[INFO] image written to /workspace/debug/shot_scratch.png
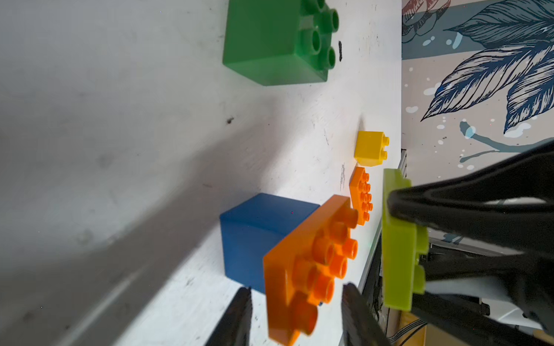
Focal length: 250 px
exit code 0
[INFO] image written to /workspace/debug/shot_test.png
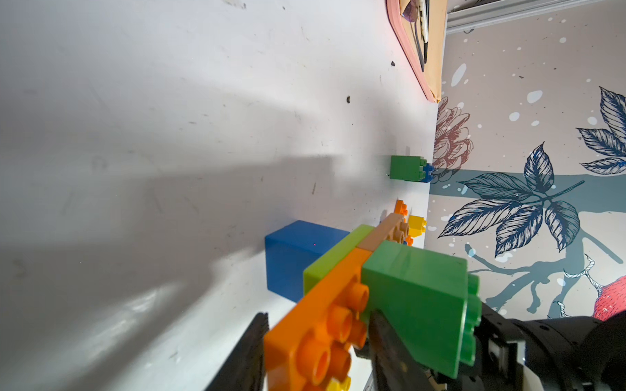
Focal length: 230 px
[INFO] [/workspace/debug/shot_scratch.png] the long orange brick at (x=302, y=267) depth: 86 mm
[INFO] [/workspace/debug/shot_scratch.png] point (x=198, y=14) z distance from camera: 97 mm
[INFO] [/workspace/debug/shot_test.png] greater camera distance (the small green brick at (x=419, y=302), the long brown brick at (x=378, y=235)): the long brown brick
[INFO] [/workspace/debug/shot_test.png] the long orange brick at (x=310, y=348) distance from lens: 65 mm
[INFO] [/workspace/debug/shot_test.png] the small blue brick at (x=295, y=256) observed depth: 124 mm
